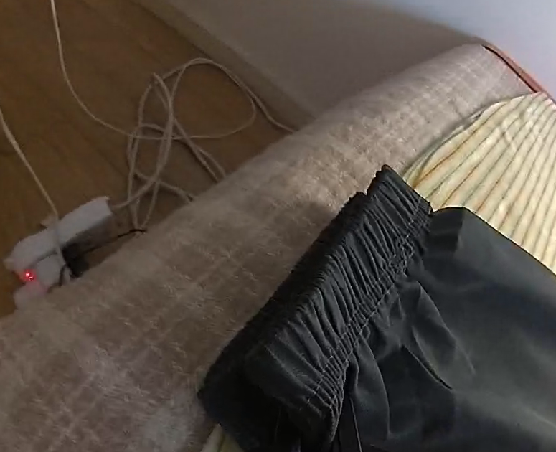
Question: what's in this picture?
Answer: a dark garment with a gathered elastic waistband lies on striped and checked fabric, with a power strip and white cables on the floor beside it.

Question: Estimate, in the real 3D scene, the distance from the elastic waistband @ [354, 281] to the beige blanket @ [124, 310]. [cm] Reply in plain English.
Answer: Approximately 7.7 centimetres.

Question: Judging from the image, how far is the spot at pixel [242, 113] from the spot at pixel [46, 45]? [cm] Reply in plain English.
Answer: It comes to 39.3 centimetres.

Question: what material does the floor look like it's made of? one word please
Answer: wood

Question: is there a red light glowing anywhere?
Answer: yes, there's a small red light glowing on the left.

